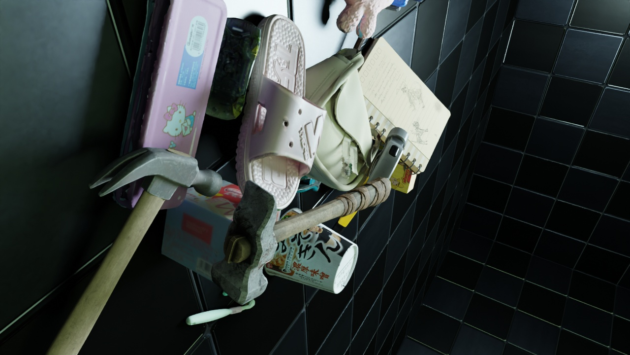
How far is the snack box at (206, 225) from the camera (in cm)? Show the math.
Opposite edges: (225, 181), (197, 274)
True size: about 11.1 cm
Size in pixels = sqrt((225 - 197)^2 + (274 - 181)^2) = 97 px
Focal length: about 450 px
Distance = focal length * true size / size in pixels = 450 * 11.1 / 97 = 51.5 cm
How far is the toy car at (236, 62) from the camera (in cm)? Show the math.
Opposite edges: (245, 20), (222, 119)
True size: about 10.8 cm
Size in pixels = sqrt((245 - 222)^2 + (119 - 20)^2) = 102 px
Distance = focal length * true size / size in pixels = 450 * 10.8 / 102 = 47.6 cm
